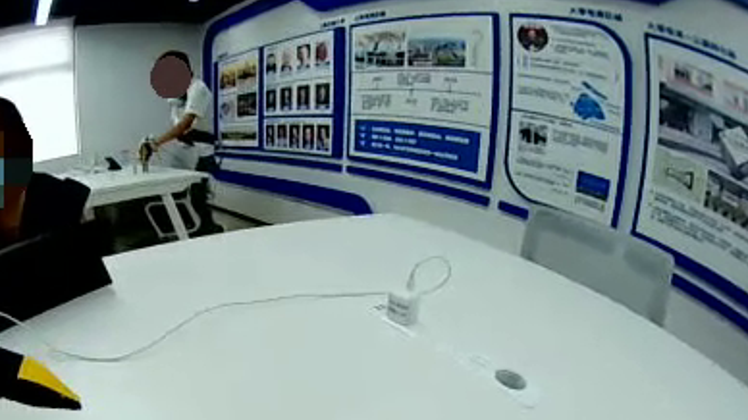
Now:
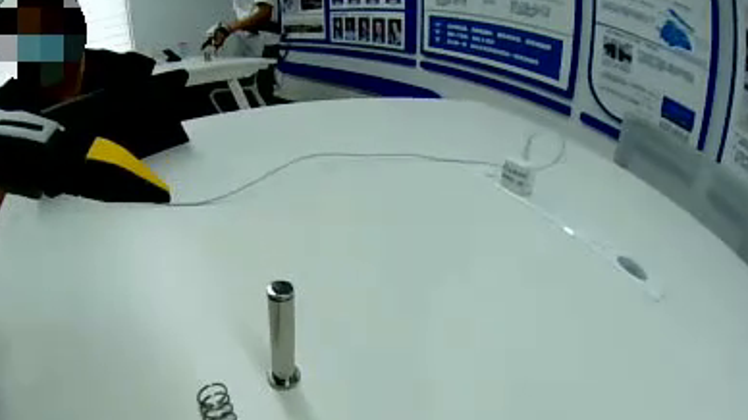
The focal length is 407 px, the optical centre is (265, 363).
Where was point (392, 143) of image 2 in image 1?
[291, 282]
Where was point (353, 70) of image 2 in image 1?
[284, 177]
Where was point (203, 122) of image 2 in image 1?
[127, 259]
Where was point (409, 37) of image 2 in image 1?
[336, 142]
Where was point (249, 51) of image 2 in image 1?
[183, 163]
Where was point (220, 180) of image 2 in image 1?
[133, 334]
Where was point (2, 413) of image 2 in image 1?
out of view
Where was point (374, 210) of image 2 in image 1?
[259, 365]
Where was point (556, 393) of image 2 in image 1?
out of view
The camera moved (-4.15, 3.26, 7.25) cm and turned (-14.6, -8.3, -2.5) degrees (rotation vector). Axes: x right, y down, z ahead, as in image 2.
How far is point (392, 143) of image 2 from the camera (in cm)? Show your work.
Same point in image 1: (291, 282)
Lens distortion: too large to triangulate
Depth ≈ 49.5 cm
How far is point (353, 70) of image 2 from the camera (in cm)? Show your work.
Same point in image 1: (284, 177)
Lens distortion: too large to triangulate
Depth ≈ 276.6 cm
